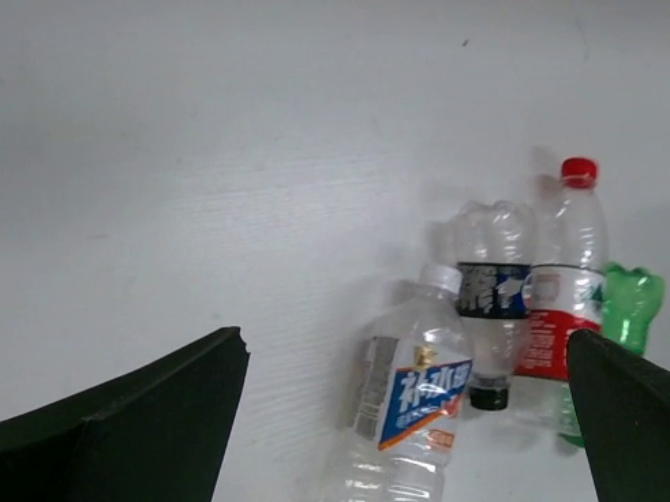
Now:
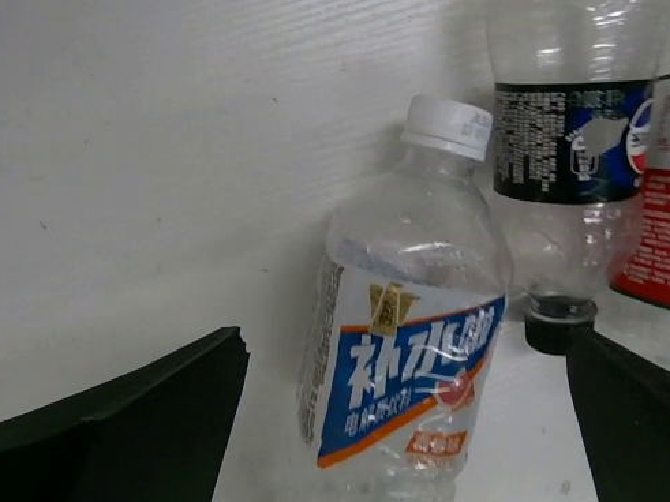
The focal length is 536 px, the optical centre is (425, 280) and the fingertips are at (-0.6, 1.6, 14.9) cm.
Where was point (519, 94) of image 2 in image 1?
[473, 266]
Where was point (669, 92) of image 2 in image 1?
[537, 273]
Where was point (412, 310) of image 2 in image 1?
[434, 359]
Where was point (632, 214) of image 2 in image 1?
[526, 328]
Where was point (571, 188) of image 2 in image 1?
[499, 311]
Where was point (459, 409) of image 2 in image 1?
[452, 418]
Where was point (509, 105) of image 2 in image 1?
[467, 272]
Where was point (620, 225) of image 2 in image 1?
[521, 333]
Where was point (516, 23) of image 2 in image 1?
[465, 236]
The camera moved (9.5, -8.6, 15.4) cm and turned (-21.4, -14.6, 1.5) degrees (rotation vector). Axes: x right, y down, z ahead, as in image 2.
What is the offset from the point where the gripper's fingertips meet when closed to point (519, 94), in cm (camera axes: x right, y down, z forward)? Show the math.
Same point in image 1: (473, 266)
Lens distortion: small
With the camera's turn undone = (473, 266) rotated by (21.4, 14.6, -1.5) degrees = (626, 41)
Shift in x = 626 − 519 = 107 px
Pixels from centre = 626 − 425 = 201 px
Depth = (focal length × move right − pixels from centre × move ahead) ÷ shift = (536 × 9.5 − 201 × 15.4) ÷ 107 = (5092 − 3095.4) ÷ 107 = 1996.6 ÷ 107 = 18.7 cm
Right of the camera = (x − centre x) × depth ÷ focal length = (519 − 425) × 18.7 ÷ 536 = 3.3 cm
Down from the camera = (y − centre y) × depth ÷ focal length = (94 − 280) × 18.7 ÷ 536 = -6.5 cm
Offset = (right, down, depth) − fingertips = (3.3, -6.5, 18.7) − (-0.6, 1.6, 14.9) = (3.9, -8.1, 3.8) cm
Would closing now pinch that exact spot? no
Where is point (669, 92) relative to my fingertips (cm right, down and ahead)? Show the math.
Same point in image 1: (537, 273)
Lens distortion: small
With the camera's turn undone = (537, 273) rotated by (21.4, 14.6, -1.5) degrees = (707, 43)
Shift in y = 43 − 92 = -49 px
Pixels from centre = 43 − 280 = -237 px
Depth = (focal length × move down − pixels from centre × move ahead) ÷ shift = (536 × (-8.6) − (-237) × 15.4) ÷ (-49) = (-4609.6 − (-3649.8)) ÷ (-49) = -959.8 ÷ (-49) = 19.6 cm
Right of the camera = (x − centre x) × depth ÷ focal length = (669 − 425) × 19.6 ÷ 536 = 8.9 cm
Down from the camera = (y − centre y) × depth ÷ focal length = (92 − 280) × 19.6 ÷ 536 = -6.9 cm
Offset = (right, down, depth) − fingertips = (8.9, -6.9, 19.6) − (-0.6, 1.6, 14.9) = (9.5, -8.5, 4.7) cm
Would closing now pinch that exact spot? no
